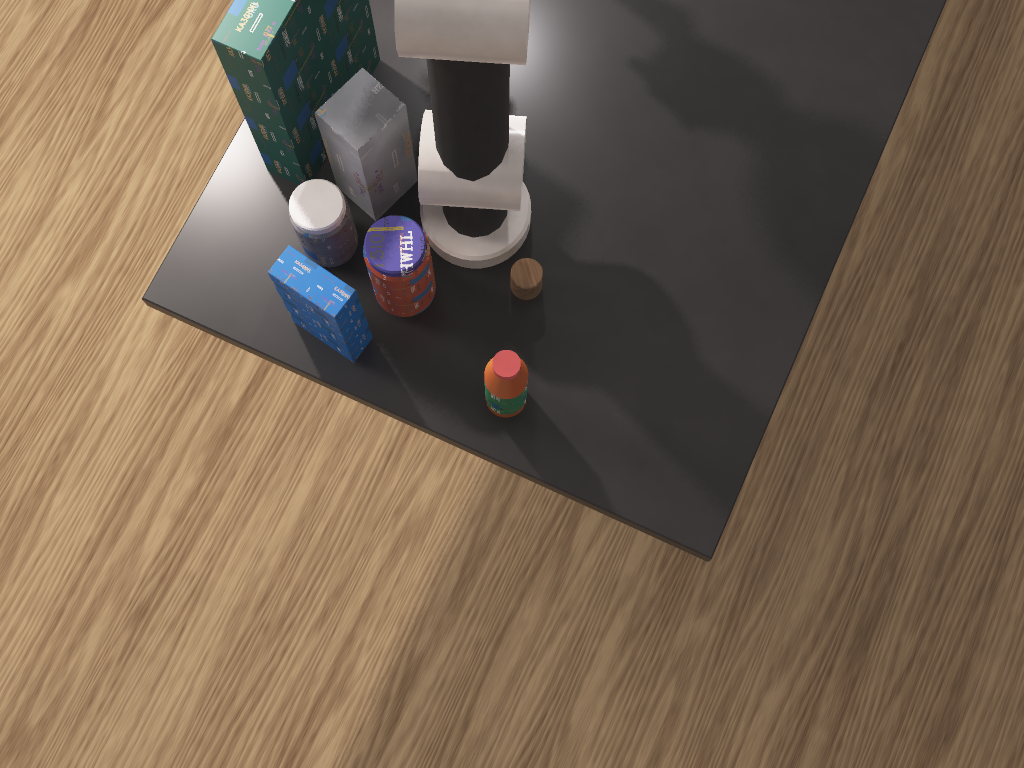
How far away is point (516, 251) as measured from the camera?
4.925 feet

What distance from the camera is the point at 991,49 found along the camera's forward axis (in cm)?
250.6

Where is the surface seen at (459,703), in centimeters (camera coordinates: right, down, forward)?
(-9.1, 55.6, 217.5)

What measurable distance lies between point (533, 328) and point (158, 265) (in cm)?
114.5

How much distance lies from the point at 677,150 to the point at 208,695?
4.185 feet

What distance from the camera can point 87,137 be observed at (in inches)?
96.11

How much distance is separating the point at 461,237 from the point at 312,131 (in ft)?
0.69

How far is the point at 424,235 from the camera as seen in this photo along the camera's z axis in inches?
53.17

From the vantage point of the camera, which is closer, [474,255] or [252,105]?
[252,105]

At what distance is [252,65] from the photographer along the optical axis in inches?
48.93

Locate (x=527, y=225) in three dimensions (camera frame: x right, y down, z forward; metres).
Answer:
(0.018, -0.188, 1.481)

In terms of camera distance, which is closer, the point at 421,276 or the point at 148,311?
the point at 421,276

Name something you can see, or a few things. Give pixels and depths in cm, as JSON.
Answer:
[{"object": "jar", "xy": [400, 265], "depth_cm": 134.0}, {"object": "bottle", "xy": [506, 384], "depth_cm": 133.7}]

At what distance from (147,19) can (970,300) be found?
5.597 feet

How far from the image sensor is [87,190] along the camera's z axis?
2.41 metres

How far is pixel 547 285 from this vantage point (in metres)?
1.50

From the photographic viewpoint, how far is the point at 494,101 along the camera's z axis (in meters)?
1.17

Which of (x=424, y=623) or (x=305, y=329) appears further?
(x=424, y=623)
